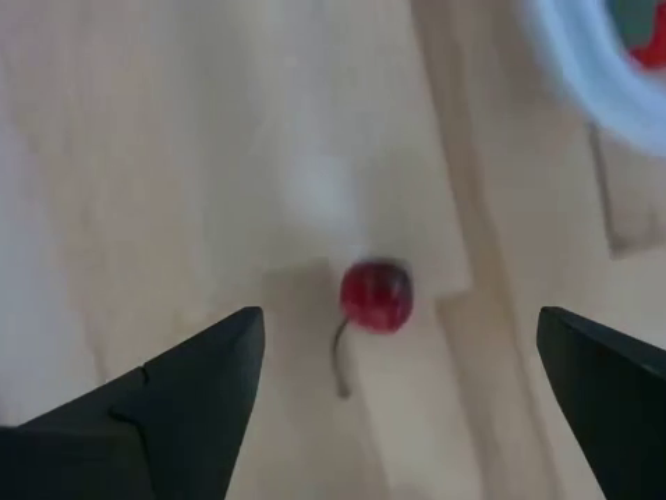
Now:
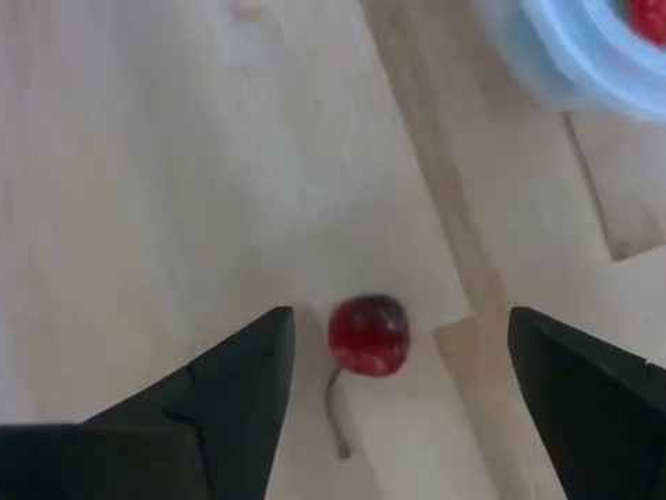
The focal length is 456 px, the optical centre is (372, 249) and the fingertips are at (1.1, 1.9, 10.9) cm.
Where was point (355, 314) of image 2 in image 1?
[366, 276]
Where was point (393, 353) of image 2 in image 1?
[396, 313]
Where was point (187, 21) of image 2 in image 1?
out of view
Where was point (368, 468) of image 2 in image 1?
[364, 410]
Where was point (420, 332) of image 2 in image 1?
[423, 296]
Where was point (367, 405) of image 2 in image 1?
[368, 355]
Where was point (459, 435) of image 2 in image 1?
[446, 389]
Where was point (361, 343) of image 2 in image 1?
[368, 302]
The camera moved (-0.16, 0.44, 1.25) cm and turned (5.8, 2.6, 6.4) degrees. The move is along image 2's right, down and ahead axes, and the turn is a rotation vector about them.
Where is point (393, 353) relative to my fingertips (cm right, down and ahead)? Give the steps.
In image 1: (396, 313)
Lens distortion: small
With the camera's turn undone = (396, 313) rotated by (-5.8, -2.6, -6.4) degrees = (385, 359)
Parallax in x = 385 - 393 = -8 px, too small to triangulate
Depth by eye: about 12.5 cm
Right of the camera = (x - centre x) * depth / focal length = (393 - 372) * 12.5 / 456 = 0.6 cm
Down from the camera = (y - centre y) * depth / focal length = (353 - 249) * 12.5 / 456 = 2.9 cm
Offset = (right, down, depth) - fingertips = (0.6, 2.9, 12.5) - (1.1, 1.9, 10.9) = (-0.5, 1.0, 1.6) cm
Between the fingers? maybe
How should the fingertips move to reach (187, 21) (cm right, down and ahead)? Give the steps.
In image 1: out of view, so can't triangulate
Depth by eye: about 13.2 cm
Right of the camera = (x - centre x) * depth / focal length = (187 - 372) * 13.2 / 456 = -5.4 cm
Down from the camera = (y - centre y) * depth / focal length = (21 - 249) * 13.2 / 456 = -6.6 cm
Offset = (right, down, depth) - fingertips = (-5.4, -6.6, 13.2) - (1.1, 1.9, 10.9) = (-6.5, -8.5, 2.3) cm
Between the fingers? no
